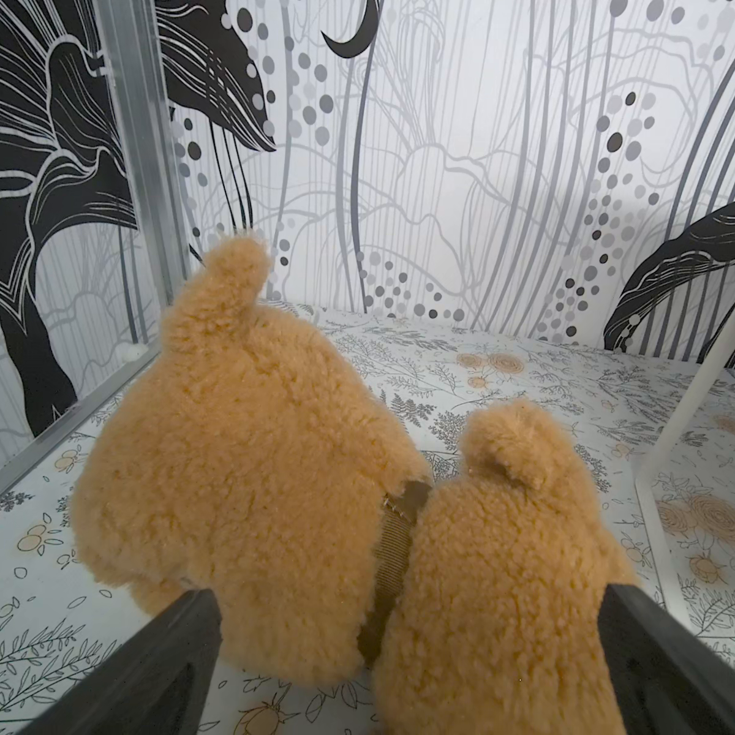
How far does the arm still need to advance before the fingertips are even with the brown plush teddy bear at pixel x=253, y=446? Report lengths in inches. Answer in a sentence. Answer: Moving straight along its axis, the tool tip reaches the level of the brown plush teddy bear at pixel x=253, y=446 after 2.3 in.
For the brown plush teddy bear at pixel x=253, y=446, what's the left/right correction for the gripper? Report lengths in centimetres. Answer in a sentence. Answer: The left/right gap between the gripper fingers and the brown plush teddy bear at pixel x=253, y=446 measures 5.3 cm left.
